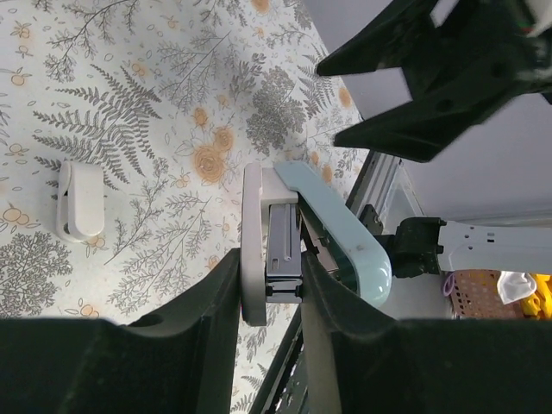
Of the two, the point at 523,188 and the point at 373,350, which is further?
the point at 523,188

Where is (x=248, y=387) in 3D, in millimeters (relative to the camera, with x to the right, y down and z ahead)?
(-35, 212, 401)

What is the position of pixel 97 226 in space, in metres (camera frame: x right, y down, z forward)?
(-0.141, 0.012, 0.261)

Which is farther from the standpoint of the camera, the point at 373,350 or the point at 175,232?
the point at 175,232

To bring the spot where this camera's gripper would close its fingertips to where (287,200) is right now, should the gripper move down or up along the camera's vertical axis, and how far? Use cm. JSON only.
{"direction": "up", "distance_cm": 2.4}

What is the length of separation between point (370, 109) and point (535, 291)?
57.5 centimetres

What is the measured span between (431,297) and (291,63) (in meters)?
0.678

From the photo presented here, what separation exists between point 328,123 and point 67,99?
16.21 inches

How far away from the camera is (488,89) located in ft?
0.615

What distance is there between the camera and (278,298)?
125mm

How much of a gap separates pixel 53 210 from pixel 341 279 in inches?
10.04

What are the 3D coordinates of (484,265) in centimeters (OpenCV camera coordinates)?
(28.7, 7.5, 46.2)

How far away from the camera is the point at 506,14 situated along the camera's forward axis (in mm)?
188

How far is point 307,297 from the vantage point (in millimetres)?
91

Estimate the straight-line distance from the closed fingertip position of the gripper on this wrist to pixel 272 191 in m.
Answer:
0.035

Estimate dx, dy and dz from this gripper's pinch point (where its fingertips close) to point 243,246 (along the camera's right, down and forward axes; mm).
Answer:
(-9, -5, -21)

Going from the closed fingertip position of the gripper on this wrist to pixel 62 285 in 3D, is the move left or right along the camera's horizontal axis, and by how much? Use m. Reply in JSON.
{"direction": "left", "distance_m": 0.173}

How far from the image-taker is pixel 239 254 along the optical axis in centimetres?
13.3

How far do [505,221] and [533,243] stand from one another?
1.388ft

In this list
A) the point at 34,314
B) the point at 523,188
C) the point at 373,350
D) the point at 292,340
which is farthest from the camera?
the point at 523,188

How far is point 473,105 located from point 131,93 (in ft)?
0.987

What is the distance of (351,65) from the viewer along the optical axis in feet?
0.896

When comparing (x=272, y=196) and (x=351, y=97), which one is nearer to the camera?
(x=272, y=196)

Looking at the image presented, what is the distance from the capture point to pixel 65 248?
0.909 feet

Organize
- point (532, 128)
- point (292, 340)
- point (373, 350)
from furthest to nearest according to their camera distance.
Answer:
point (532, 128), point (292, 340), point (373, 350)

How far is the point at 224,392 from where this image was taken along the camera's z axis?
8.9cm

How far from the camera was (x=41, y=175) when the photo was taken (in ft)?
0.886
